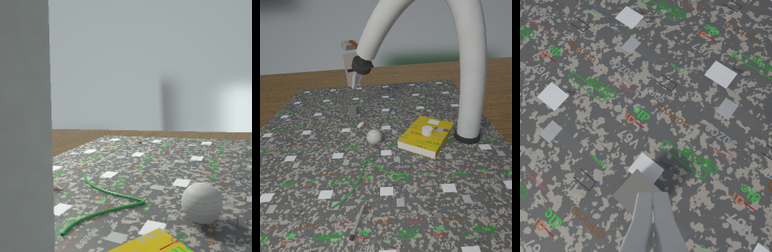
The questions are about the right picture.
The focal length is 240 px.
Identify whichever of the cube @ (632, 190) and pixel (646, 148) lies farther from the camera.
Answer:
pixel (646, 148)
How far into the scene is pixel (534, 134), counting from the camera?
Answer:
about 0.33 m
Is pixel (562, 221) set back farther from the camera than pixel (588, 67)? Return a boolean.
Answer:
false
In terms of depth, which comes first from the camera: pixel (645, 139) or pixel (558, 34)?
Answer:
pixel (645, 139)
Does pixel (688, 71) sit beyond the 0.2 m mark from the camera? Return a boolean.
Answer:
true
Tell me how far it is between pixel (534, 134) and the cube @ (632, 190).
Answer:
about 0.16 m
